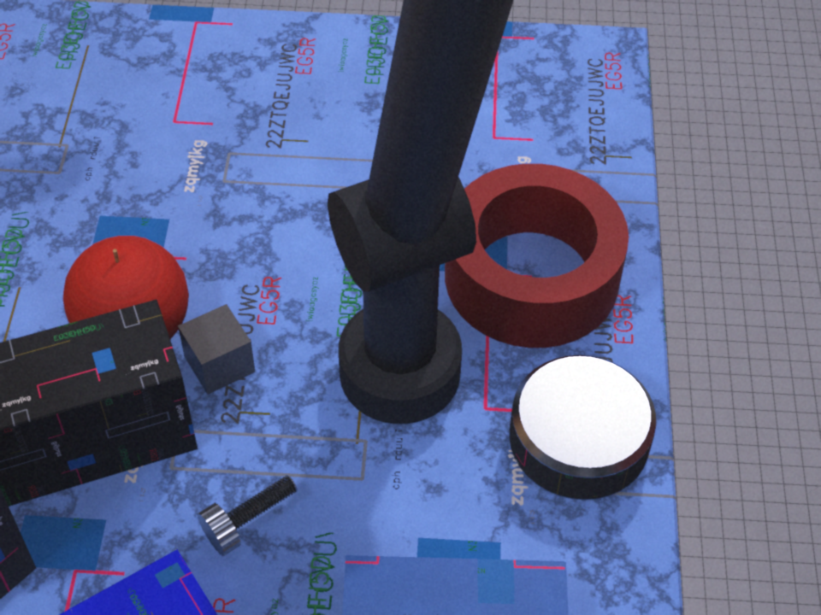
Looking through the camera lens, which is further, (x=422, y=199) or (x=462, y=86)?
(x=422, y=199)

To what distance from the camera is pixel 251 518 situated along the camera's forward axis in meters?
0.808

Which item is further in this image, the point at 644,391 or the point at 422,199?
the point at 644,391

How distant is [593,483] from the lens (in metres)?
0.812

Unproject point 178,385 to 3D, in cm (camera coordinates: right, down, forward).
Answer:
(-13.0, 4.4, 79.0)

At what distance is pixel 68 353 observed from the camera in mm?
794

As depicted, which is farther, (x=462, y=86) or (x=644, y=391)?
(x=644, y=391)

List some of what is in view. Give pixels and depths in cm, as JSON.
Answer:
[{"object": "bolt", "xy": [229, 522], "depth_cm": 79.0}, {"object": "can", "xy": [581, 427], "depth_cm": 82.0}]

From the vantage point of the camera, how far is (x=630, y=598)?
2.605ft

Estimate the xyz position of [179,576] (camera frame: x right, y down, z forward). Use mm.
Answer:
(-127, 148, 772)

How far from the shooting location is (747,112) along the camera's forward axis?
196.5 centimetres

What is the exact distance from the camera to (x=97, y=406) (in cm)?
77.8

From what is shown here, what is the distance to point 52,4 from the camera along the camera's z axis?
3.561 ft

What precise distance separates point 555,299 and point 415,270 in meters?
0.138

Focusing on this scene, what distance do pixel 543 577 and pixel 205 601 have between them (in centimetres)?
18.4

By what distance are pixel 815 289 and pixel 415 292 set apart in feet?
3.680

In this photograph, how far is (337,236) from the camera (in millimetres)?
773

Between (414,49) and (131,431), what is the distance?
330mm
